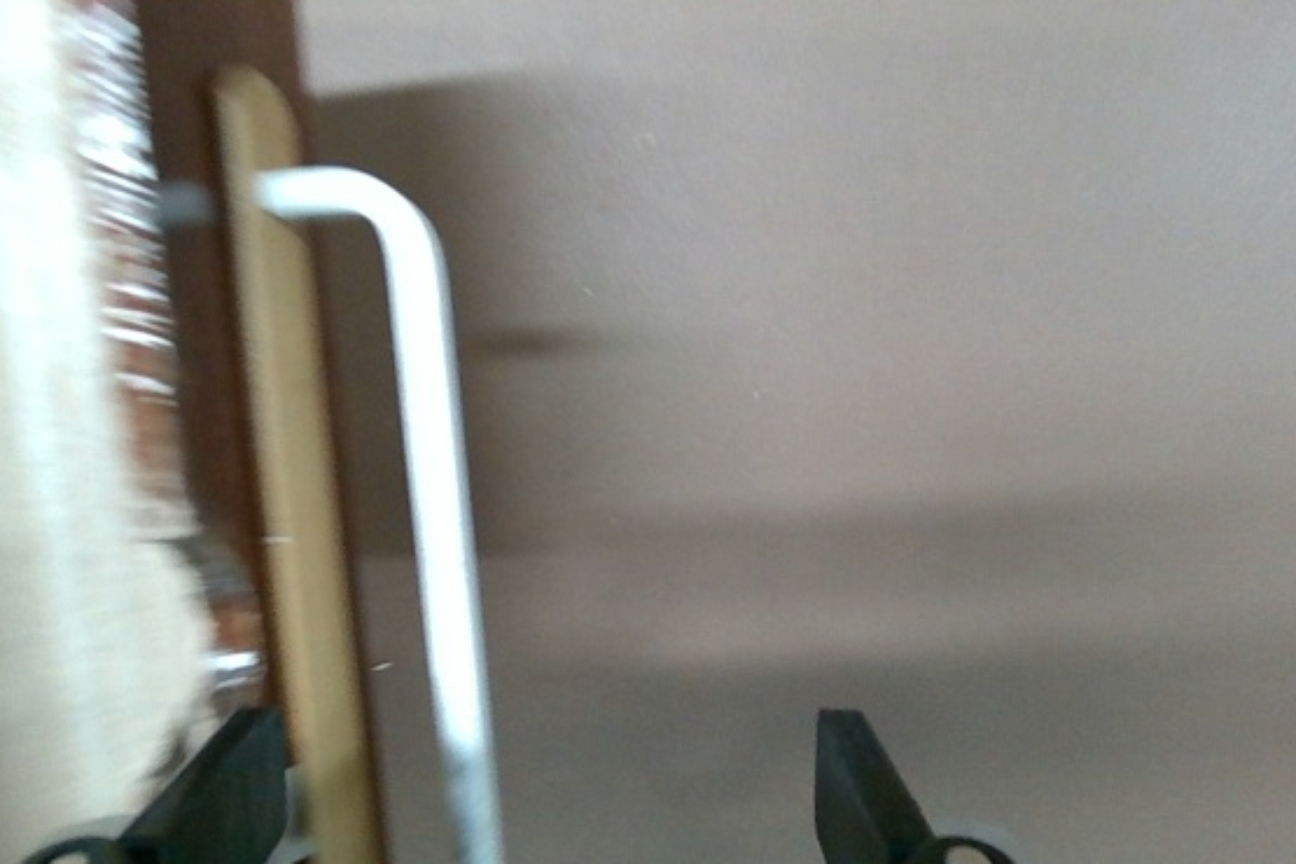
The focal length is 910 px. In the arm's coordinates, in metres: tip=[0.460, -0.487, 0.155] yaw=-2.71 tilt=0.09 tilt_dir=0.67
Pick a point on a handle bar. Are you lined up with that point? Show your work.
Handle bar: at (435, 519)
Spot straight below the gripper: (619, 510)
Offset right in the picture ≈ -0.025 m
Offset up in the picture ≈ 0.034 m
Picture right, in the arm's axes = (cos(yaw), sin(yaw)) = (cos(-2.71), sin(-2.71)) = (-0.908, -0.418)
Picture up, in the arm's axes = (-sin(yaw), cos(yaw)) = (0.418, -0.908)
Move = offset right × picture right + offset up × picture up = -0.025 × (-0.908, -0.418) + 0.034 × (0.418, -0.908) = (0.037, -0.020) m
Target = tip + move = (0.460, -0.487) + (0.037, -0.020) = (0.497, -0.507) m
Length of the move = √(0.037² + (-0.020)²) = 0.042 m
Lined up (within 0.02 m)? 0.042 ≥ 0.02, so no
